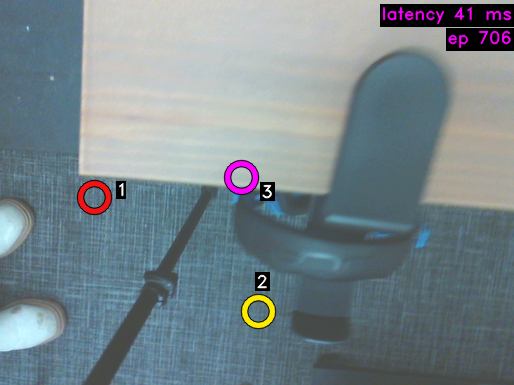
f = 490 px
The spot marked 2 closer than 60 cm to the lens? No
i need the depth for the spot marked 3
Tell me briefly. 21.0 cm, roughly.
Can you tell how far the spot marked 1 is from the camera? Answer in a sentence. It's roughly 96.8 cm from the lens.
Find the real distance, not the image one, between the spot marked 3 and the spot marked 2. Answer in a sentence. They're about 83.2 cm apart.
